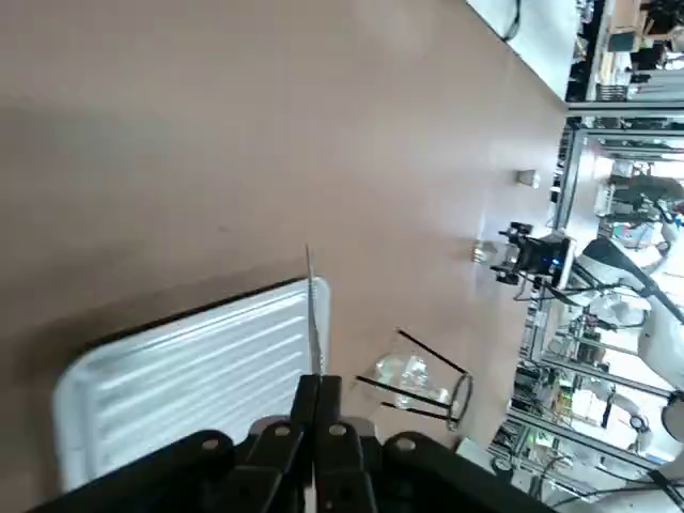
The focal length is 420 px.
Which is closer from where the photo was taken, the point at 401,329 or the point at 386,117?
the point at 386,117

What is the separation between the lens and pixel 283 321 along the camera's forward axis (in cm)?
40.4

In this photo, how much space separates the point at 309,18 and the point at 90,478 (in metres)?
0.38

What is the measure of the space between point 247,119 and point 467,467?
0.30 m

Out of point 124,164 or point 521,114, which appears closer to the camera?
point 124,164

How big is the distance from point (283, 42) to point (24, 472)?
34.6cm

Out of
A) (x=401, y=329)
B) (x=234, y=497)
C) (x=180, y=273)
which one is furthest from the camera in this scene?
(x=401, y=329)

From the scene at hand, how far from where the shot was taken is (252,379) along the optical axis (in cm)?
38.4

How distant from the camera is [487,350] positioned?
116.2 cm

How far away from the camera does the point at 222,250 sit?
329 millimetres

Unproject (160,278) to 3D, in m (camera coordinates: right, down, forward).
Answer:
(-0.128, 0.011, 0.288)

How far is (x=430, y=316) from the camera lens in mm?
739

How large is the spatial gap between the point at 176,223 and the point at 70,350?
10.2 centimetres

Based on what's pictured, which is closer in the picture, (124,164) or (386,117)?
(124,164)

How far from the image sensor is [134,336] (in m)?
0.27

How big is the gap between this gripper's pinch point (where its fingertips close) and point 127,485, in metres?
0.08

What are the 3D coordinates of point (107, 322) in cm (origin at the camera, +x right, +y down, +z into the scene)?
(-15.1, 3.8, 26.3)

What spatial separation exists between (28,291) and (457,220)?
662 mm

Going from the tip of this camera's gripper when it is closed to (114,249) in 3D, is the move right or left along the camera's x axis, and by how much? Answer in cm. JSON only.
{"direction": "left", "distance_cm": 13.5}

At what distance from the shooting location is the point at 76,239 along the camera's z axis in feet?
0.78

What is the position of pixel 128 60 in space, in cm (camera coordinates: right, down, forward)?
(-12.7, -11.9, 24.2)

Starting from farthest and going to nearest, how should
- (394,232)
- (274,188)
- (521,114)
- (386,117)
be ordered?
(521,114)
(394,232)
(386,117)
(274,188)

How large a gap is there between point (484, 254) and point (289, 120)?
0.65 metres

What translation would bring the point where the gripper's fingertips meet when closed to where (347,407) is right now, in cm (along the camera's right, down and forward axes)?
(1.4, 14.4, 39.9)

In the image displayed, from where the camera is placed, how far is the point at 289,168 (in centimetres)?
37.0

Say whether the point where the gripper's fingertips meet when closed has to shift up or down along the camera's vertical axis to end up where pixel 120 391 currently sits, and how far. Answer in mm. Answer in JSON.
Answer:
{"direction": "down", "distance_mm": 34}

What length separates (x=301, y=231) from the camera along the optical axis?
40.3 cm
